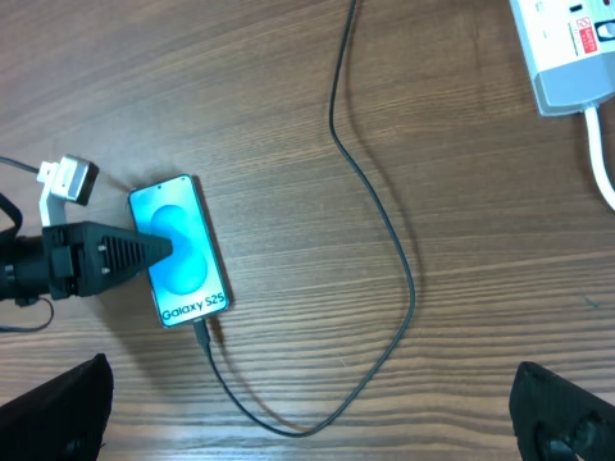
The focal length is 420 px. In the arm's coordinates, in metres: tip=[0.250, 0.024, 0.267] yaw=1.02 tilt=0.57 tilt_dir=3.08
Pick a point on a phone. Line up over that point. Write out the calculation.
Phone: at (191, 299)
Going straight down, the gripper lands at: (404, 291)
Error right in the picture ≈ -0.207 m
Error up in the picture ≈ -0.013 m
Picture right, in the arm's axes = (cos(yaw), sin(yaw)) = (cos(1.02), sin(1.02)) = (0.523, 0.852)
Picture up, in the arm's axes = (-sin(yaw), cos(yaw)) = (-0.852, 0.523)
Move = error right · picture right + error up · picture up = -0.207 · (0.523, 0.852) + (-0.013) · (-0.852, 0.523) = (-0.097, -0.183) m
Target = tip + move = (0.250, 0.024) + (-0.097, -0.183) = (0.153, -0.159) m
Distance to move = √((-0.097)² + (-0.183)²) = 0.207 m
Lined up to begin with (within 0.02 m)? 0.207 ≥ 0.02, so no
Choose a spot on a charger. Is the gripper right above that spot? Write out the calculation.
Charger: at (573, 31)
Going straight down, the gripper lands at: (404, 291)
Error right in the picture ≈ 0.128 m
Error up in the picture ≈ 0.198 m
Picture right, in the arm's axes = (cos(yaw), sin(yaw)) = (cos(1.02), sin(1.02)) = (0.523, 0.852)
Picture up, in the arm's axes = (-sin(yaw), cos(yaw)) = (-0.852, 0.523)
Move = error right · picture right + error up · picture up = 0.128 · (0.523, 0.852) + 0.198 · (-0.852, 0.523) = (-0.102, 0.213) m
Target = tip + move = (0.250, 0.024) + (-0.102, 0.213) = (0.148, 0.237) m
Distance to move = √((-0.102)² + 0.213²) = 0.236 m
Lined up (within 0.02 m)? 0.236 ≥ 0.02, so no
